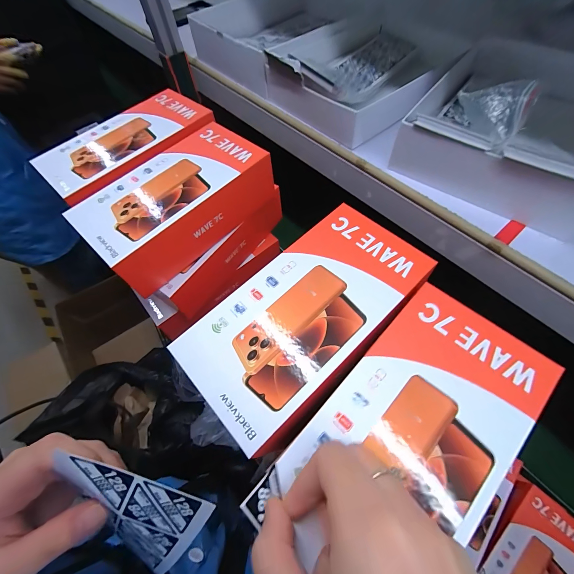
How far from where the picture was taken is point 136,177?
0.915 feet

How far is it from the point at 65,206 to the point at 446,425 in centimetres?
129.4

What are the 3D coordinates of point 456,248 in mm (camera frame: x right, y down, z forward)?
(221, -51, 373)

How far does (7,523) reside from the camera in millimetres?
156

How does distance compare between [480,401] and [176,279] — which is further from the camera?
[176,279]

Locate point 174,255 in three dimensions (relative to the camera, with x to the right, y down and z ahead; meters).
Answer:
(-0.107, -0.030, 0.270)

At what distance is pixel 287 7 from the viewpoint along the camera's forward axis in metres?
0.615

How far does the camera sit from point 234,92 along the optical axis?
0.555 meters

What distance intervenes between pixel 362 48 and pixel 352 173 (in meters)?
0.286

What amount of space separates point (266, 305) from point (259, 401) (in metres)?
0.065

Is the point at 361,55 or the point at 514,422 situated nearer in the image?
the point at 514,422

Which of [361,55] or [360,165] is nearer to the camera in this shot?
[360,165]

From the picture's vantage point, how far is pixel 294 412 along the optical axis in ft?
0.556

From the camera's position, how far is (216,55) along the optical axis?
557mm

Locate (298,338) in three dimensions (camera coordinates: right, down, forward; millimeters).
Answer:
(8, 35, 191)

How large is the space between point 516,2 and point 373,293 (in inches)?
37.22

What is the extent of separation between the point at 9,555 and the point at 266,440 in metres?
0.145

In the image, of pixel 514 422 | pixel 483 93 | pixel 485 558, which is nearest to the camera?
pixel 514 422

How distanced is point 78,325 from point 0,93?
2.518 feet

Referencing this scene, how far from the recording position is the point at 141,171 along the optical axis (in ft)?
0.930

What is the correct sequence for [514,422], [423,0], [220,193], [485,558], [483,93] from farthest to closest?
[423,0] > [485,558] > [483,93] > [220,193] > [514,422]

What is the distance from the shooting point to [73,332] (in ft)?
3.622

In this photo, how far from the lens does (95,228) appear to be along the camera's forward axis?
250mm
